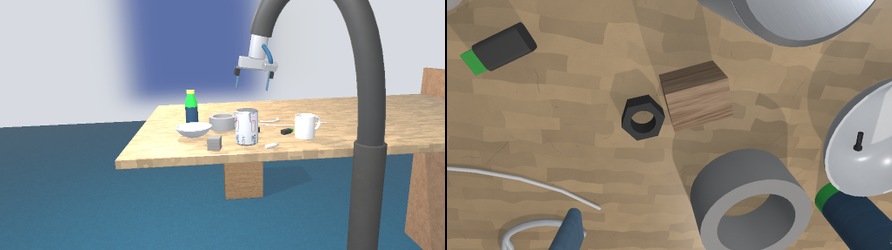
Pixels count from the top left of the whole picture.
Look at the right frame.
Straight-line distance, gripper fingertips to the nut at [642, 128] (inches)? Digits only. 6.5
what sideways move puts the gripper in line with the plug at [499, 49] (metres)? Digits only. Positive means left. 0.139
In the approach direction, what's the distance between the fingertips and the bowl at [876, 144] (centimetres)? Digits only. 20.0
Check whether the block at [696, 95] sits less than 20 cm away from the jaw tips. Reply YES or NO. YES
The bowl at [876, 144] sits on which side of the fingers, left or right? right
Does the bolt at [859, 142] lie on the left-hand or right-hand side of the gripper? right
